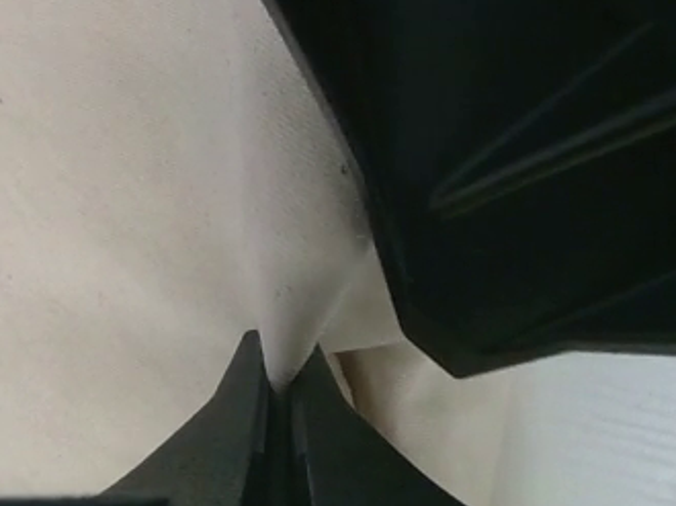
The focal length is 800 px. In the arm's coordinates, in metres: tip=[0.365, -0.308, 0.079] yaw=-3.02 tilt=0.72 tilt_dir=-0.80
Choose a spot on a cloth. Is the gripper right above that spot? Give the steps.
Cloth: pixel (39, 156)
Where the gripper would land: (334, 324)
Offset right in the picture ≈ -0.081 m
Offset up in the picture ≈ 0.028 m
Picture right, in the arm's axes = (cos(yaw), sin(yaw)) = (cos(-3.02), sin(-3.02)) = (-0.993, -0.121)
Picture up, in the arm's axes = (-sin(yaw), cos(yaw)) = (0.121, -0.993)
Move = offset right × picture right + offset up × picture up = -0.081 × (-0.993, -0.121) + 0.028 × (0.121, -0.993) = (0.084, -0.018) m
Target = tip + move = (0.365, -0.308) + (0.084, -0.018) = (0.449, -0.326) m
Distance to move = √(0.084² + (-0.018)²) = 0.086 m
Lined up (within 0.02 m)? 0.086 ≥ 0.02, so no
